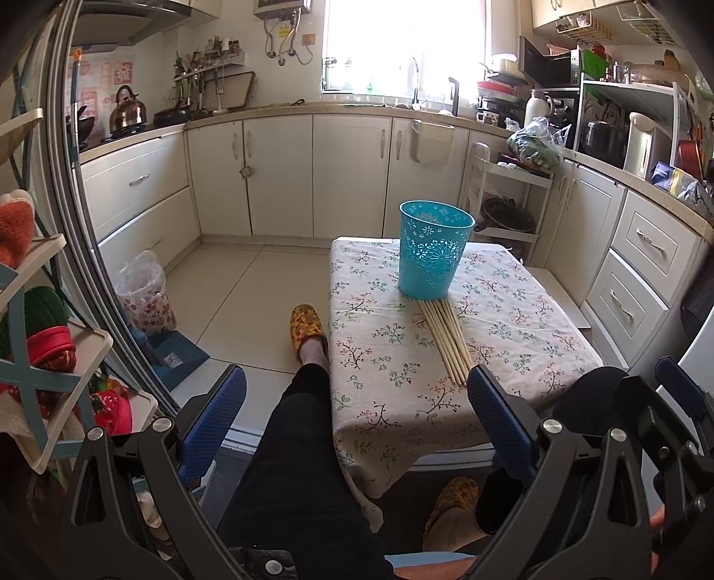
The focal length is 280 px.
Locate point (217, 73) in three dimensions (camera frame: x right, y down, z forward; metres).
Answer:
(-0.927, -1.464, 1.245)

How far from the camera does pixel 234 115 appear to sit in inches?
42.71

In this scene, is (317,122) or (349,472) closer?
(349,472)

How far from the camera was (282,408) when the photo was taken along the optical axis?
0.378m

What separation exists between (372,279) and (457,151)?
971 mm

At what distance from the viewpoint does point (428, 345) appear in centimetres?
41.5

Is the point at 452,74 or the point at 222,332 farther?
the point at 452,74

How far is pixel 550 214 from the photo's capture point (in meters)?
0.975

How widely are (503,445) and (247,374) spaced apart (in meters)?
0.903

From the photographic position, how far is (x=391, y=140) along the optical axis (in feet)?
3.746

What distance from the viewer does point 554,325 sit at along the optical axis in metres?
0.447

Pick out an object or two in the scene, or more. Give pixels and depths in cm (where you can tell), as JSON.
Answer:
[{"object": "turquoise perforated plastic cup", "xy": [434, 248], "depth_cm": 43.5}, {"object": "floral cloth", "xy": [513, 330], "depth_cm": 44.3}, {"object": "lined bin", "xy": [145, 295], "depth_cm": 77.9}, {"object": "shoe rack", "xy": [61, 382]}, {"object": "patterned slipper", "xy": [308, 333], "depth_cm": 90.3}]

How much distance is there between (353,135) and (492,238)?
0.813 m

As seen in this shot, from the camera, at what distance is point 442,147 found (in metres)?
1.031

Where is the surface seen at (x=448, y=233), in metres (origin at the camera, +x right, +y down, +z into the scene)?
(0.148, -0.090, 0.415)

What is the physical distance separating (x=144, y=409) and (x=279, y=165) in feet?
4.046

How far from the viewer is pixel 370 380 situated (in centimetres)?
35.2

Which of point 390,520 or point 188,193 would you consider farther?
point 188,193
